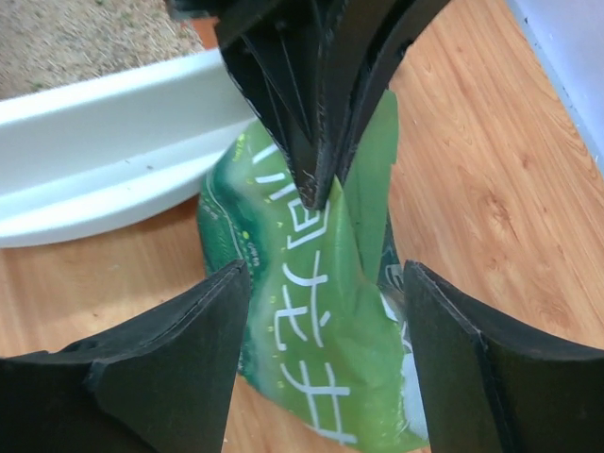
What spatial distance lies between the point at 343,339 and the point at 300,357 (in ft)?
0.092

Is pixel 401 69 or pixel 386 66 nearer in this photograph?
pixel 386 66

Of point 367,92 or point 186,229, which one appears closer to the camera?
point 367,92

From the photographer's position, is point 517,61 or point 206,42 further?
point 517,61

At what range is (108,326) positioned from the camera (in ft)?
1.079

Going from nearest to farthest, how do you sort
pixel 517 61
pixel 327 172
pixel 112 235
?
pixel 327 172 → pixel 112 235 → pixel 517 61

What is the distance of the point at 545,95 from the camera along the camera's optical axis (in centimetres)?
45.8

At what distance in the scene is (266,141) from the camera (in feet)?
0.688

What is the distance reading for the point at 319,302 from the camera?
0.570ft

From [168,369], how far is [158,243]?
0.940 feet

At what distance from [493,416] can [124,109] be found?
0.210m

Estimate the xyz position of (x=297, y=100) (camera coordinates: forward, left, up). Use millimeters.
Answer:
(160, 1, 50)

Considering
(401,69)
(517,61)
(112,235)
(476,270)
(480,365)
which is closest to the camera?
(480,365)

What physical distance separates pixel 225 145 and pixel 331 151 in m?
0.118

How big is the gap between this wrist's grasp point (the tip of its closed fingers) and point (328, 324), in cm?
3.1

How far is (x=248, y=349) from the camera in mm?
216

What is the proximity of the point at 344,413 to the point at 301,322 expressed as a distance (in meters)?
0.042

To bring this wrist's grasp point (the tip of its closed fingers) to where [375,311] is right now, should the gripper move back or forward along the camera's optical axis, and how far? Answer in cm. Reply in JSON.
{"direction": "forward", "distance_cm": 2.1}

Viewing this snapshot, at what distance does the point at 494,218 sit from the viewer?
40.6cm

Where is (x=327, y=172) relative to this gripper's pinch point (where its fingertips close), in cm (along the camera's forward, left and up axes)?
(1.9, -0.8, 4.0)

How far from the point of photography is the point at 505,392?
0.209ft

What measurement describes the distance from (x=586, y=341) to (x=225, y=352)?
41.4 cm

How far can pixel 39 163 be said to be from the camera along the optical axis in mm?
222

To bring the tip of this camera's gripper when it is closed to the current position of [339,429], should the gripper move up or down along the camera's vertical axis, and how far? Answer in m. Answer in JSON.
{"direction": "down", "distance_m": 0.070}

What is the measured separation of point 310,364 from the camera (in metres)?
0.179

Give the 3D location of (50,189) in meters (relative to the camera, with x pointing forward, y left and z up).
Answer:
(0.239, 0.143, 0.021)

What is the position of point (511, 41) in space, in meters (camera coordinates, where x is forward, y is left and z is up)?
(0.472, -0.254, 0.225)
